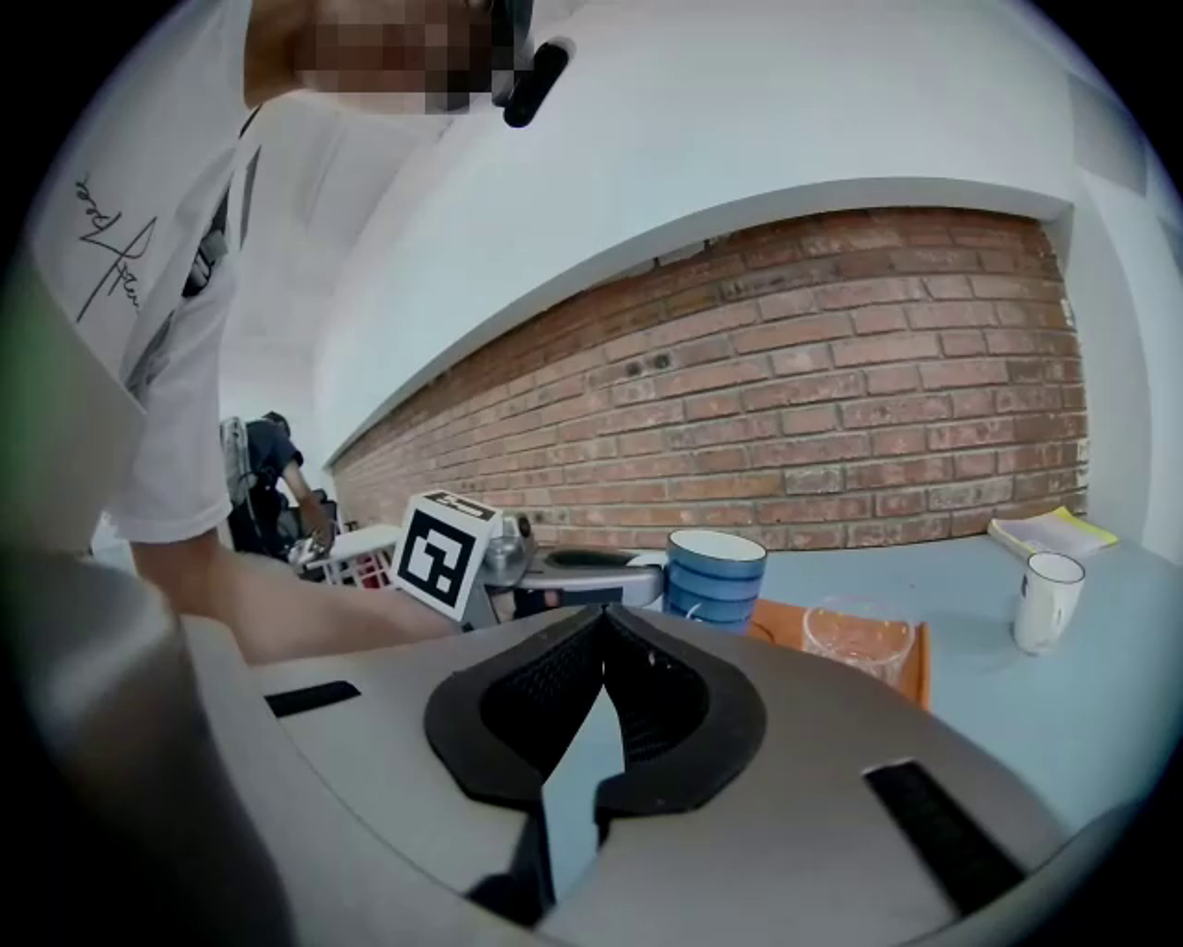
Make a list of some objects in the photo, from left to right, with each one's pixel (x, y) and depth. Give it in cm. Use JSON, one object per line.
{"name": "white fiducial marker cube", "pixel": [446, 535], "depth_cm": 16.1}
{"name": "blue striped bowl", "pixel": [714, 578], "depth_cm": 17.0}

